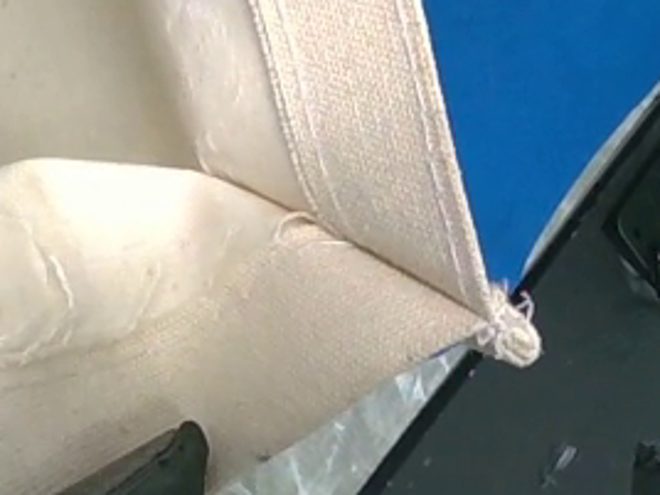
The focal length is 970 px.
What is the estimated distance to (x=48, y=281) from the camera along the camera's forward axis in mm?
150

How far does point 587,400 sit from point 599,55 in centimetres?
16.8

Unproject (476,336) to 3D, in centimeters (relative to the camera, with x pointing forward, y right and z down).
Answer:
(13.2, 2.0, 1.2)

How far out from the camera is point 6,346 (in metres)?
0.145

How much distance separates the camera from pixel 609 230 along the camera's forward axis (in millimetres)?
479

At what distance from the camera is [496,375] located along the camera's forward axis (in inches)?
16.72

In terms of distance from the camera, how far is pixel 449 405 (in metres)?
0.410

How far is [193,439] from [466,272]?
5.0 centimetres

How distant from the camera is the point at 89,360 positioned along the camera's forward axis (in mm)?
151

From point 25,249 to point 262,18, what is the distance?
4.9 centimetres

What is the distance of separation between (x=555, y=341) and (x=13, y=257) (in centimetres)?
33.6

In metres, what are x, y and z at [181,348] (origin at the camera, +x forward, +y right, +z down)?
(0.155, -0.023, 0.016)

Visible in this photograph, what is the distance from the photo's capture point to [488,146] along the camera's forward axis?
41.8 cm

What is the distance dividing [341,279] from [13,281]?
48mm

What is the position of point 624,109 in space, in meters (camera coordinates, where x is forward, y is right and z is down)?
(0.469, 0.145, -0.068)

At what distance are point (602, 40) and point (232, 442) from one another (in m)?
0.378

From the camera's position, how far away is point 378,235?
141mm

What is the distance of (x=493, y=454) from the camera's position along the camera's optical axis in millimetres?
412
